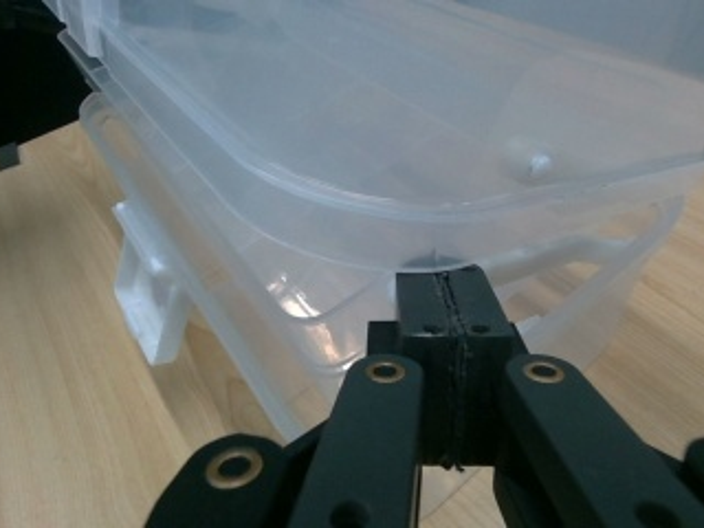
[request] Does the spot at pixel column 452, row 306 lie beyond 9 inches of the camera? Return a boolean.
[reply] false
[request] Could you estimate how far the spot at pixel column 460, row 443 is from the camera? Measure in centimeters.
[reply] 8.2 centimeters
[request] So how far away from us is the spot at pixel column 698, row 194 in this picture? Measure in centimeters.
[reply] 31.2 centimeters
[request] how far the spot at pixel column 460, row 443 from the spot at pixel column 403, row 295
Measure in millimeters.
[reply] 30 millimeters
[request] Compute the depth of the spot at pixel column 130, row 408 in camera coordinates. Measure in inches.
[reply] 11.2 inches
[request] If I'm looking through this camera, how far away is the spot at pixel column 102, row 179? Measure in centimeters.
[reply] 45.3 centimeters
